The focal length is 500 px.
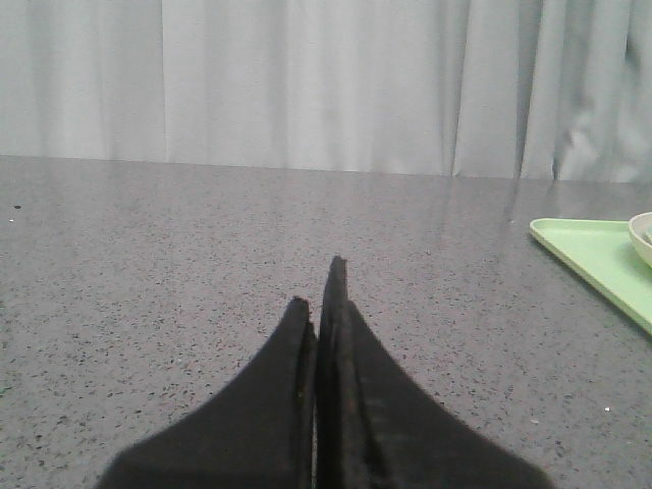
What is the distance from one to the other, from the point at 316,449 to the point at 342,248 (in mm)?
369

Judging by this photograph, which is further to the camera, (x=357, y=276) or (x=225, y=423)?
(x=357, y=276)

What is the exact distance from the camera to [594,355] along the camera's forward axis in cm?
31.5

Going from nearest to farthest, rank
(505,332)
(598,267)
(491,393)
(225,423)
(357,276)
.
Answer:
1. (225,423)
2. (491,393)
3. (505,332)
4. (357,276)
5. (598,267)

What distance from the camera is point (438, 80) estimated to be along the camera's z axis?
0.747 metres

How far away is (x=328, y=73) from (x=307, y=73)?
0.104ft

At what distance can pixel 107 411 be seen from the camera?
0.804ft

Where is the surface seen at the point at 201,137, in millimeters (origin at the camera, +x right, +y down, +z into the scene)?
(-191, -129, 760)

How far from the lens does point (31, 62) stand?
719mm

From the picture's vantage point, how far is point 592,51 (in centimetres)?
74.9

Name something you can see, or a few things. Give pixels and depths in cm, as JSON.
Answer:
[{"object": "tray", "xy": [590, 261], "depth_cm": 46.1}]

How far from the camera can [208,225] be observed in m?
0.507

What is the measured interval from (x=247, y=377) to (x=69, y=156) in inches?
30.99

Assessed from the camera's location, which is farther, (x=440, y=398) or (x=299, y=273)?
(x=299, y=273)

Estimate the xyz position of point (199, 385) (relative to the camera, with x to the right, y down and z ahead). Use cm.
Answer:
(-6.8, 8.7, 26.7)

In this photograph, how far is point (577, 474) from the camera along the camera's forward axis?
0.223 metres

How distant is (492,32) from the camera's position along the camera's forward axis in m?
0.721

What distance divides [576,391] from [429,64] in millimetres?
565
